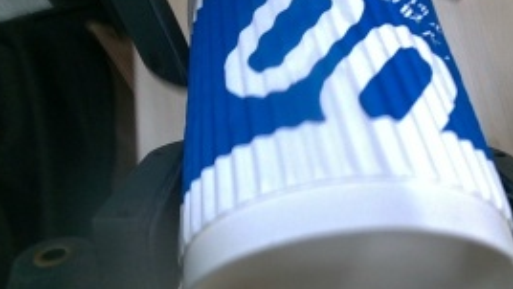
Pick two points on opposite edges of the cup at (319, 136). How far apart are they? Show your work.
Real size ~ 4.8 cm
Edge pixels: (186, 136), (483, 136)
Size in pixels = 483 - 186 = 297 px
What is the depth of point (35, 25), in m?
0.291
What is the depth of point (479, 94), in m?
0.173
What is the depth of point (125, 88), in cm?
28.0
